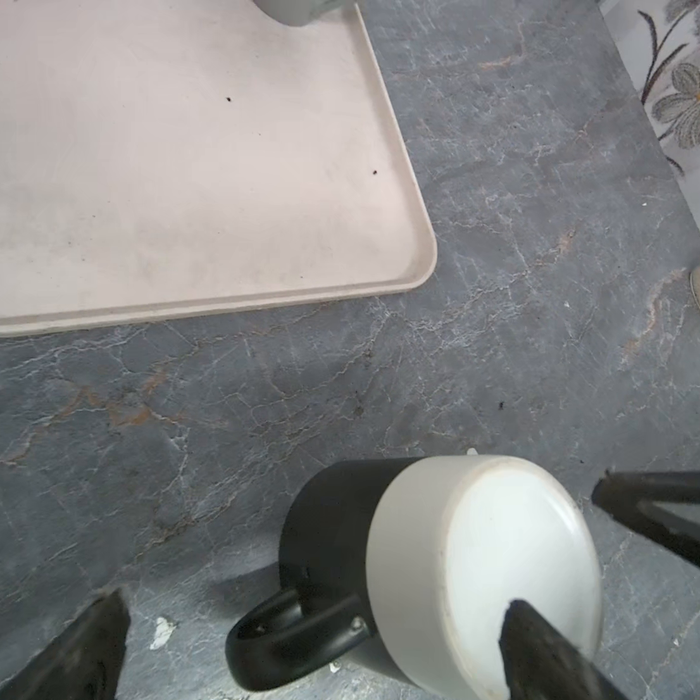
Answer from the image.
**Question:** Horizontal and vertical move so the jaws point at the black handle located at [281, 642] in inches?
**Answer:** 0.4 inches left, 1.8 inches down.

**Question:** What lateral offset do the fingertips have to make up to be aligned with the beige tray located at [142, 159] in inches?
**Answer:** 3.4 inches left.

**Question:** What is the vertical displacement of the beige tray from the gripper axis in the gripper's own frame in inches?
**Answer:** 3.3 inches up.

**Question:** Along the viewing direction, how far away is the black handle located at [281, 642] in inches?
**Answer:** Around 5.4 inches.

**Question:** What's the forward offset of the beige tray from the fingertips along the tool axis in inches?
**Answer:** Around 7.3 inches.

